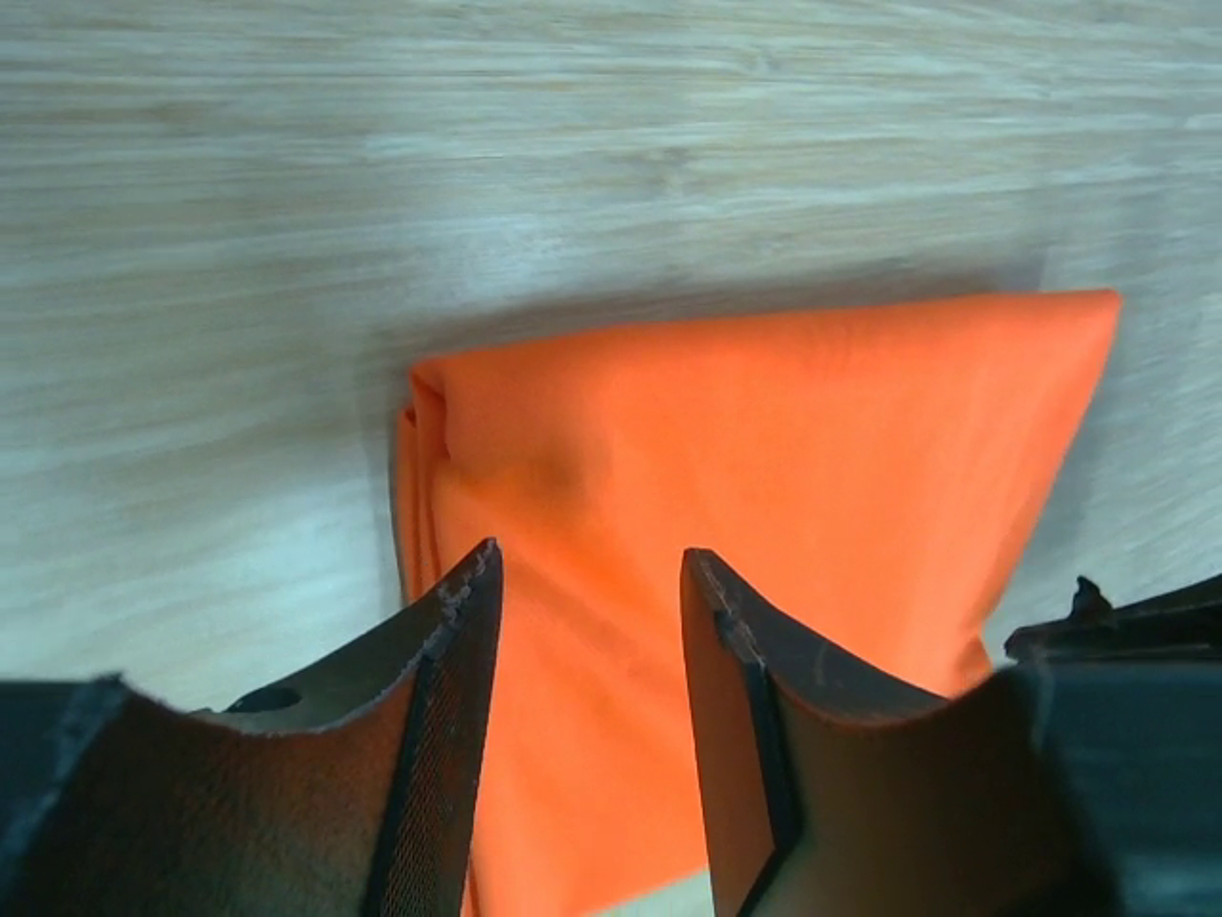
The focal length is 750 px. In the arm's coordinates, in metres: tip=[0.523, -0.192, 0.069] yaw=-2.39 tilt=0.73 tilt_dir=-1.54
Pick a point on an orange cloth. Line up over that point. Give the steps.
Orange cloth: pixel (764, 478)
Where the gripper would land: (535, 506)
Gap right in the image: about 0.067 m
Gap up in the image: about -0.005 m (as if seen from straight overhead; perspective puts the point's pixel above the landing spot)
Image right, in the arm's axes = (cos(yaw), sin(yaw)) = (cos(-2.39), sin(-2.39)) = (-0.731, -0.683)
Image up, in the arm's axes = (-sin(yaw), cos(yaw)) = (0.683, -0.731)
Move = gap right * image right + gap up * image up = 0.067 * (-0.731, -0.683) + (-0.005) * (0.683, -0.731) = (-0.052, -0.042) m
Goal = tip + move = (0.523, -0.192) + (-0.052, -0.042) = (0.471, -0.234) m
Distance to move = sqrt((-0.052)^2 + (-0.042)^2) = 0.067 m
Lined up to begin with (within 0.02 m)? 0.067 >= 0.02, so no
